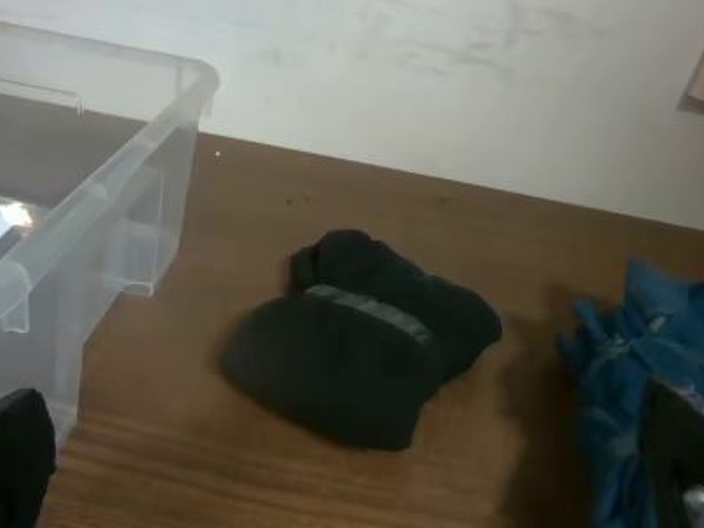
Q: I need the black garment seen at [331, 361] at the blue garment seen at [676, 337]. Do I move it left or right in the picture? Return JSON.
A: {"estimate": "right"}
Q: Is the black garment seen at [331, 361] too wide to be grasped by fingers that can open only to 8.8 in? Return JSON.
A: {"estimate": false}
